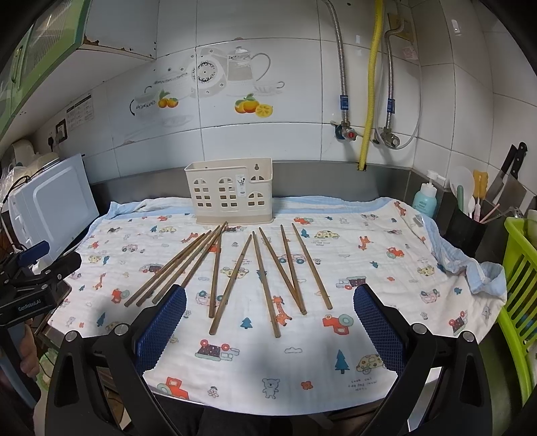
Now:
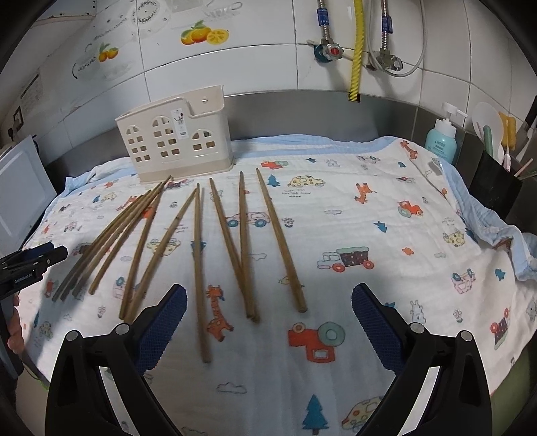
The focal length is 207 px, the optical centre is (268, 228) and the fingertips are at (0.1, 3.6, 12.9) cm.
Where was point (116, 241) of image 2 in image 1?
[191, 266]
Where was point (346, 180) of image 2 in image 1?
[353, 234]
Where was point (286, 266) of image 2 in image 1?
[319, 285]
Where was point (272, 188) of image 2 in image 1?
[304, 239]
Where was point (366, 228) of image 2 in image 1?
[364, 265]
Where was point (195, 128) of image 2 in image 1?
[252, 190]
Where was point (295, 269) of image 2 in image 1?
[324, 287]
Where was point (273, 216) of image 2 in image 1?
[308, 257]
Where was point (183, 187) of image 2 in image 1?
[239, 232]
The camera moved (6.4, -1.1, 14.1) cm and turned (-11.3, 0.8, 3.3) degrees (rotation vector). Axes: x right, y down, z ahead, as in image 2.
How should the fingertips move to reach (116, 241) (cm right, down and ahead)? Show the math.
Match in image 1: (191, 266)
Lens distortion: too large to triangulate
Depth by eye ~ 23.8 cm
Right of the camera ~ -21.8 cm
Down from the camera ~ 2.0 cm
Offset = (right, down, depth) - fingertips = (-21.8, 2.0, 23.8) - (0.1, 3.6, 12.9) = (-21.9, -1.6, 10.9) cm
Between the fingers? no
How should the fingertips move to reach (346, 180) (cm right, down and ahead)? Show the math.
Match in image 1: (353, 234)
Lens distortion: small
Without the rotation = (353, 234) rotated by (11.3, -0.8, -3.3) degrees = (350, 188)
Shift in y = 188 - 180 = 8 px, too small to triangulate
Depth by eye ~ 28.9 cm
Right of the camera ~ 11.8 cm
Down from the camera ~ -7.1 cm
Offset = (right, down, depth) - fingertips = (11.8, -7.1, 28.9) - (0.1, 3.6, 12.9) = (11.7, -10.7, 16.0) cm
Between the fingers? no
